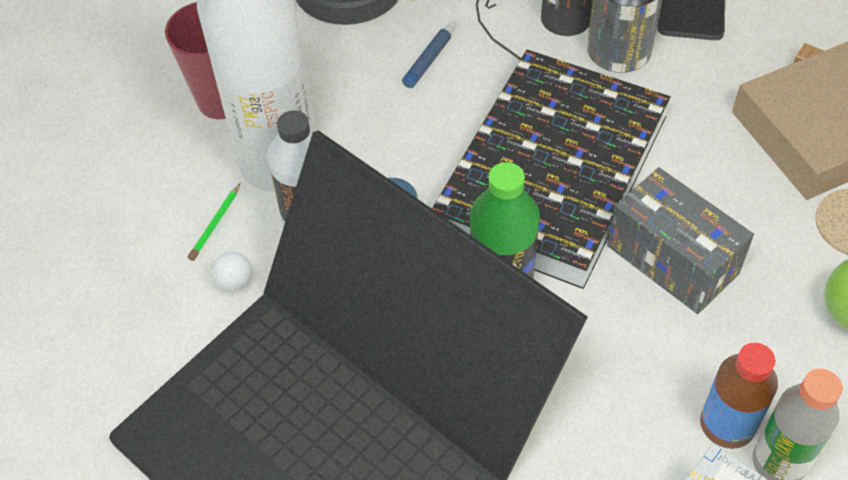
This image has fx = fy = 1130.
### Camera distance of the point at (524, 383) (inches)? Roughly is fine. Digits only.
37

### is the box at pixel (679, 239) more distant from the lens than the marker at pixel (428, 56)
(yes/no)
no

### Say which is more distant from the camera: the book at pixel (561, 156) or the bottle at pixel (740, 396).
book

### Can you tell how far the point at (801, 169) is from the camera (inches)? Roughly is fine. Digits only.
45

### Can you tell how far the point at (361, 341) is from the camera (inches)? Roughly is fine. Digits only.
41

